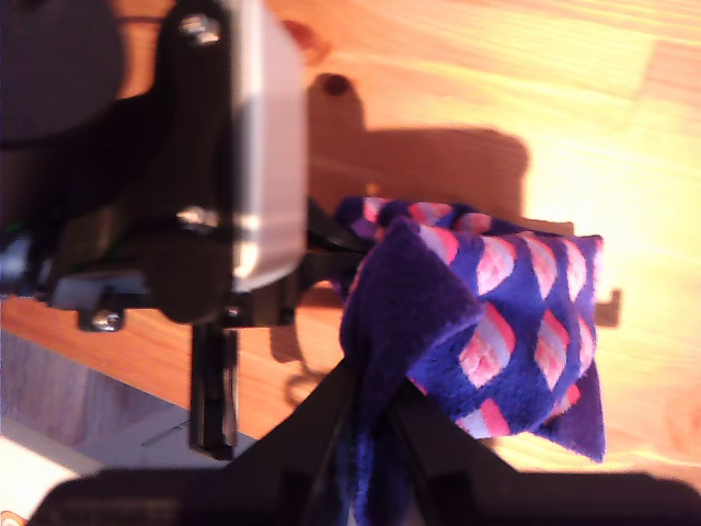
pixel (204, 82) depth from viewpoint: 4.6 inches.
pixel (447, 133) range from camera: 10.5 inches.
real distance pixel (205, 297) to pixel (627, 204): 8.5 inches.
pixel (338, 399) depth from viewpoint: 4.0 inches.
estimated depth of pixel (161, 105): 4.8 inches.
